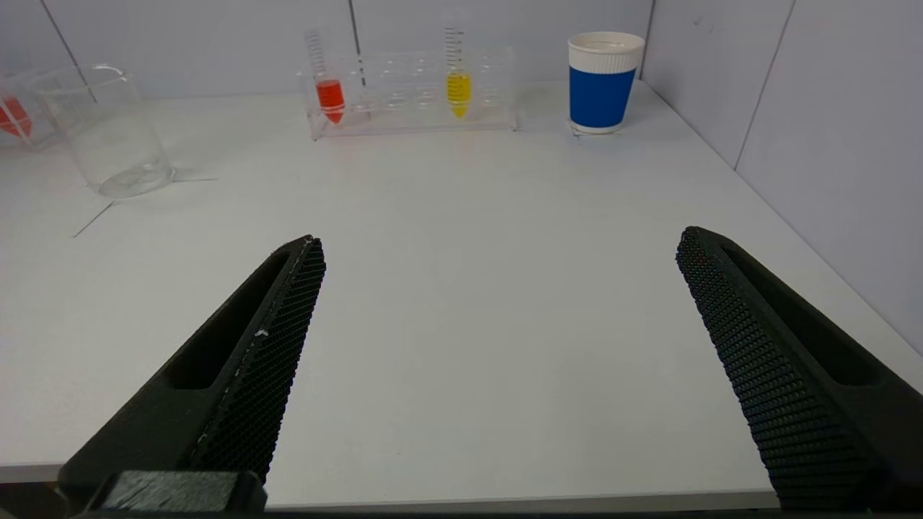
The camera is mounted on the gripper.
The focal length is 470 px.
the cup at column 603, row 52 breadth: 6.4 centimetres
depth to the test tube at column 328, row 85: 52.0 centimetres
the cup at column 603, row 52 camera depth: 45.8 centimetres
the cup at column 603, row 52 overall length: 10.9 centimetres
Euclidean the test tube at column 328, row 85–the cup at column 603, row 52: 29.4 centimetres
